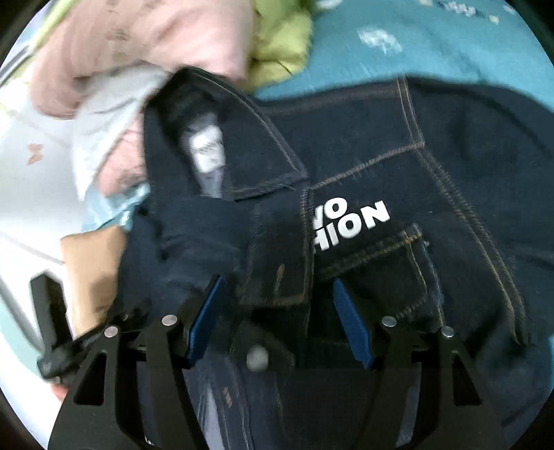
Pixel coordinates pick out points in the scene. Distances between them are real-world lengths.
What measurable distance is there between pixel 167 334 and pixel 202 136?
22.2 centimetres

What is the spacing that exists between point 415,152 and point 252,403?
0.23 metres

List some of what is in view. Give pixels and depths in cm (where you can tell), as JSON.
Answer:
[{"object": "lime green garment", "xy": [284, 45], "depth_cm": 21.8}, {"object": "jacket", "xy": [432, 193], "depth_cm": 11.0}, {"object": "teal bedsheet", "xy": [432, 45]}]

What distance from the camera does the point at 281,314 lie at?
0.14m

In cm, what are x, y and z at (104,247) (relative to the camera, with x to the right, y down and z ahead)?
(-29.4, 3.6, 27.5)

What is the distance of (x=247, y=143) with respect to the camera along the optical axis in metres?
0.19

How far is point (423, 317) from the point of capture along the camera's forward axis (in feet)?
0.31

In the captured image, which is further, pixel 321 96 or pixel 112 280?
pixel 112 280

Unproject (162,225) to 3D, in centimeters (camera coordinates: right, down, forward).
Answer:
(-14.9, -0.1, 24.9)

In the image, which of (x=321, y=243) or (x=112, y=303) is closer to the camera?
(x=321, y=243)

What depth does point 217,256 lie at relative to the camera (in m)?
0.18

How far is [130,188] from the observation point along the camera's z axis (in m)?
0.36

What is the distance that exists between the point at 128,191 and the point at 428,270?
0.51 meters

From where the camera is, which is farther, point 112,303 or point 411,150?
point 112,303

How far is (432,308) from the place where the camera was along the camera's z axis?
0.09 metres

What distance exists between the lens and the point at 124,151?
276mm

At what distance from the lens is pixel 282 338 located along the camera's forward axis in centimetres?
13.4

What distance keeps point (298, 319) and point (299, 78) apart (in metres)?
0.27
